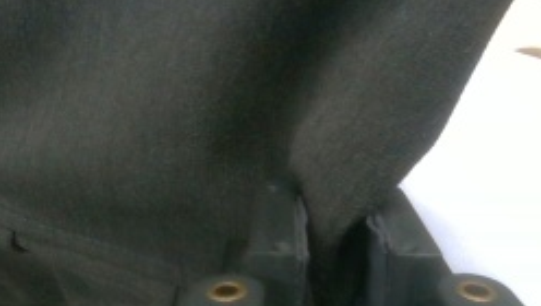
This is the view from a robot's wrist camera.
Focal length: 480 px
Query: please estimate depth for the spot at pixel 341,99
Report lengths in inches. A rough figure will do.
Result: It's roughly 3 inches from the lens.
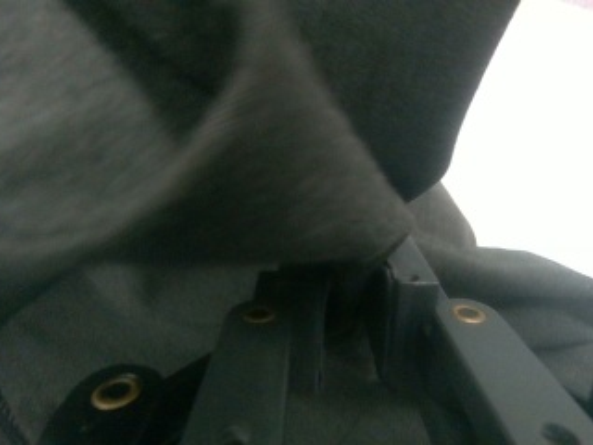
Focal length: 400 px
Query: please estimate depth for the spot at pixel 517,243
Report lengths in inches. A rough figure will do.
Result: It's roughly 9 inches from the lens.
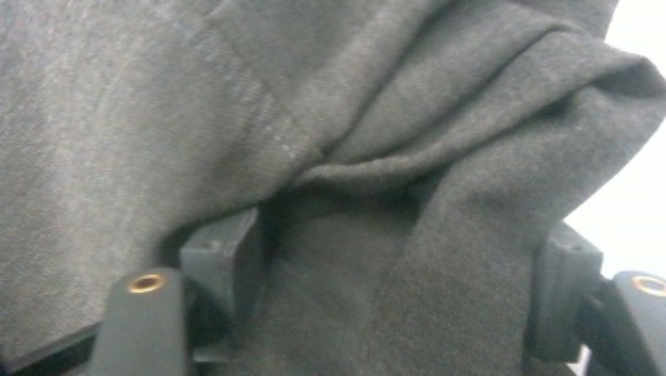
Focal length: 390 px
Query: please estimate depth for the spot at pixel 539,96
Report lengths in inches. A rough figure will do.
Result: It's roughly 3 inches from the lens.
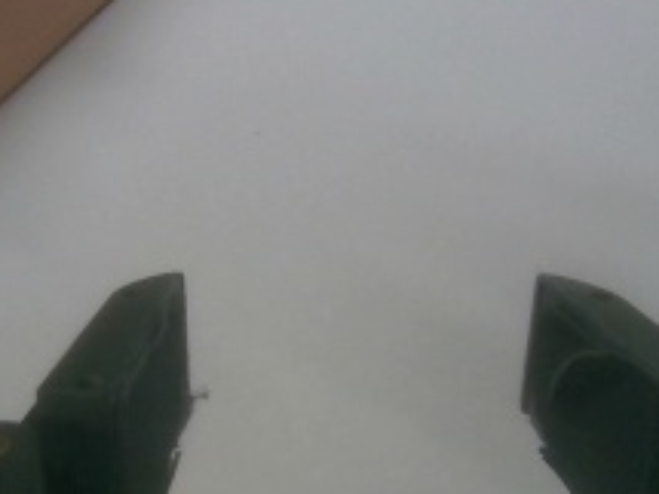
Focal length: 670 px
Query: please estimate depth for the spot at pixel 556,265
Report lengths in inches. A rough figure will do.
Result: It's roughly 9 inches from the lens.
